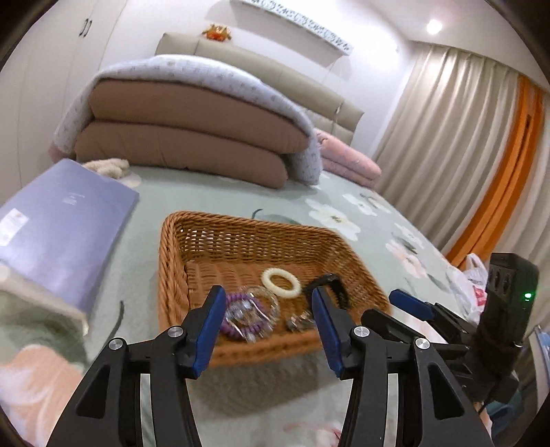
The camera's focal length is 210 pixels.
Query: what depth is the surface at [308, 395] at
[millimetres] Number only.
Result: 180
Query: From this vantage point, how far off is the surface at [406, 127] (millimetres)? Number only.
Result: 1687
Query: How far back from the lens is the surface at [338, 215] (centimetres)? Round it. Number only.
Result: 67
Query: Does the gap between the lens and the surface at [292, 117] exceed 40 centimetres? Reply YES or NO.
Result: YES
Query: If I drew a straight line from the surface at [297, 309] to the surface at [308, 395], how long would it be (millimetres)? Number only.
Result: 113
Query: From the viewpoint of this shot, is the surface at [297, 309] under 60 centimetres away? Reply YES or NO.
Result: YES
